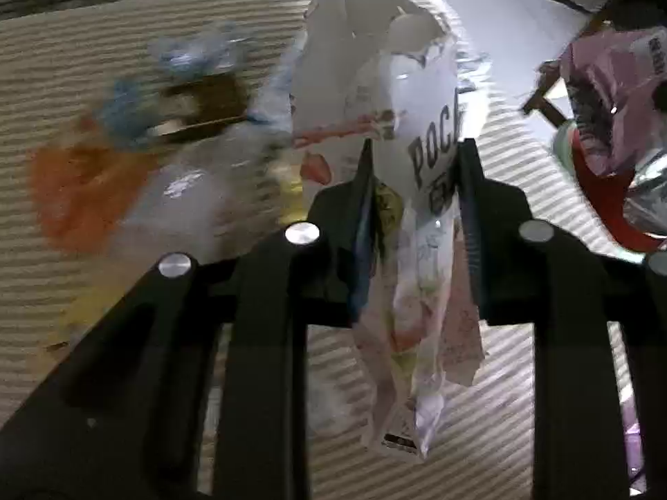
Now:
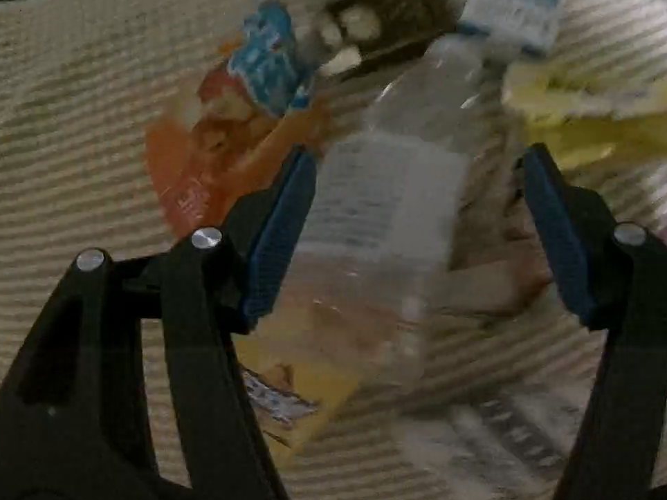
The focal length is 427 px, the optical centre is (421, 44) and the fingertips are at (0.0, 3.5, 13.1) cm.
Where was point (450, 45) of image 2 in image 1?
[239, 127]
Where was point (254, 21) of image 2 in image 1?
[118, 88]
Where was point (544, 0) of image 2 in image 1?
[321, 104]
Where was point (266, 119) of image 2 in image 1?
[117, 152]
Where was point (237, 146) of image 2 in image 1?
[96, 168]
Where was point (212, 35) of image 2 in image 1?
[87, 95]
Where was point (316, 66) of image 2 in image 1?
[150, 127]
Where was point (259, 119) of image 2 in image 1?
[113, 151]
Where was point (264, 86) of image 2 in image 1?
[119, 130]
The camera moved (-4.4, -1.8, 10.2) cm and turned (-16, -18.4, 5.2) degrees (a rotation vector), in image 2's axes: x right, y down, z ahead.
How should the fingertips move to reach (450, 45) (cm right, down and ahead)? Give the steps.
In image 1: (239, 127)
Lens distortion: too large to triangulate
Estimated depth ≈ 22.3 cm
Right of the camera = (x - centre x) * depth / focal length = (450 - 421) * 22.3 / 427 = 1.5 cm
Down from the camera = (y - centre y) * depth / focal length = (45 - 44) * 22.3 / 427 = 0.1 cm
Offset = (right, down, depth) - fingertips = (1.5, 0.1, 22.3) - (0.0, 3.5, 13.1) = (1.5, -3.4, 9.2) cm
Would closing now pinch that exact spot? no
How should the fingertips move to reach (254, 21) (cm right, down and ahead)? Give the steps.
In image 1: (118, 88)
Lens distortion: too large to triangulate
Estimated depth ≈ 17.6 cm
Right of the camera ≈ -7.2 cm
Down from the camera ≈ -1.0 cm
Offset = (right, down, depth) - fingertips = (-7.2, -1.0, 17.6) - (0.0, 3.5, 13.1) = (-7.2, -4.5, 4.5) cm
Would closing now pinch that exact spot? no
